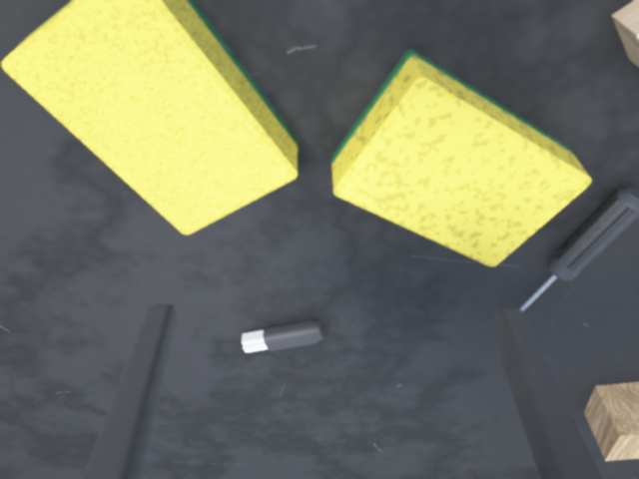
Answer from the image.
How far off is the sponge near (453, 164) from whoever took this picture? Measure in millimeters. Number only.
213

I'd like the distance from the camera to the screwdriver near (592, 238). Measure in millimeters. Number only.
265

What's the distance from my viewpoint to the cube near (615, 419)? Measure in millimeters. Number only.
369

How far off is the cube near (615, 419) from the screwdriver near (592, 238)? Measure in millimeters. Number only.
183

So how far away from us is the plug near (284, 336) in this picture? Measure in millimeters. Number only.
321

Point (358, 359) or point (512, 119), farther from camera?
point (358, 359)

